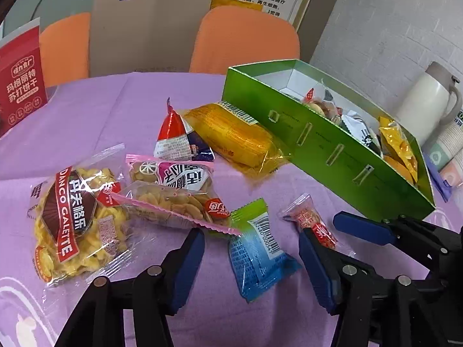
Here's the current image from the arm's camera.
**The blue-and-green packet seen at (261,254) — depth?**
12.6 cm

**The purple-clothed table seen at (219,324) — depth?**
10.3 cm

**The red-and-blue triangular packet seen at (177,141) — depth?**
15.8 cm

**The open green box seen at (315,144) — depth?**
19.0 cm

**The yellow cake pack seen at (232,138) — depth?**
17.5 cm

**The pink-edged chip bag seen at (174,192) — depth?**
11.5 cm

